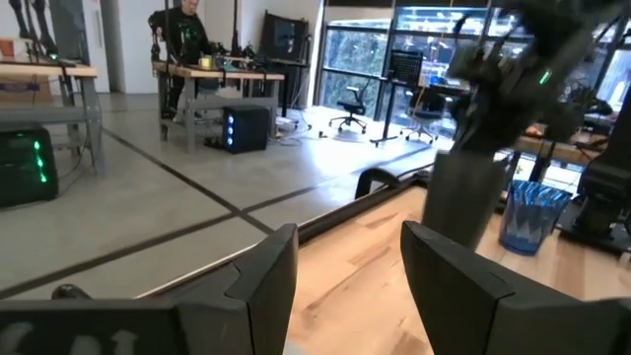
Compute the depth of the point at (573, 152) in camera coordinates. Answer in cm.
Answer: Approx. 163.1 cm.
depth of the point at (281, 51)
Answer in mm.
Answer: Approx. 3825 mm.
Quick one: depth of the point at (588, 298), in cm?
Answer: Approx. 46.5 cm.
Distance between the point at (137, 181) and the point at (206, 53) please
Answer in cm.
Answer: Approx. 158.5 cm.
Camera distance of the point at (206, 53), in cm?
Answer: Approx. 334.1 cm.
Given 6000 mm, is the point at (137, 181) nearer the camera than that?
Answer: Yes.
